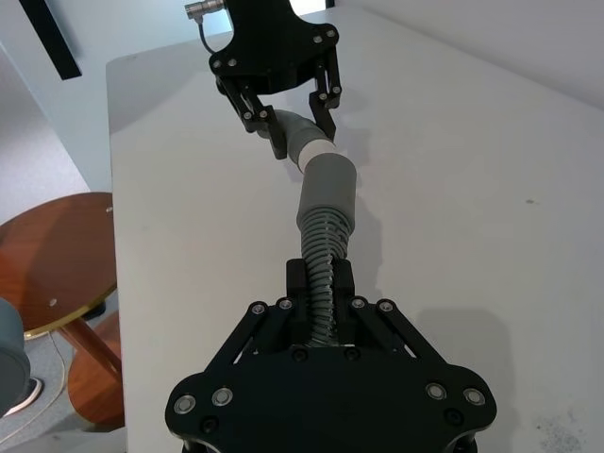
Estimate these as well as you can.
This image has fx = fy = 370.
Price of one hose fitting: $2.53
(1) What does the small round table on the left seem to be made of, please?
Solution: It seems to be made of reddish-brown wood.
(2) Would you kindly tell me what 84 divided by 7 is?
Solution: It's 12.
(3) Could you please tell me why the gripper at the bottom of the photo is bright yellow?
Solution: It's actually black, not yellow.
(4) which of the spot at (575, 332) and the round wooden side table at (46, 260) does the camera see from farther away
Solution: the round wooden side table at (46, 260)
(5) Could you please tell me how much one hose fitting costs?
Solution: One hose fitting costs $2.53.
(6) How far into the scene is the spot at (133, 376), counting from the camera in cm?
Solution: about 23.1 cm
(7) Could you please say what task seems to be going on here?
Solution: Two grippers seem to be handling a grey tubular piece together, perhaps joining its parts or pulling them apart.
(8) Who's farther from the camera here, the spot at (156, 385) or the spot at (323, 419)?
Solution: the spot at (156, 385)
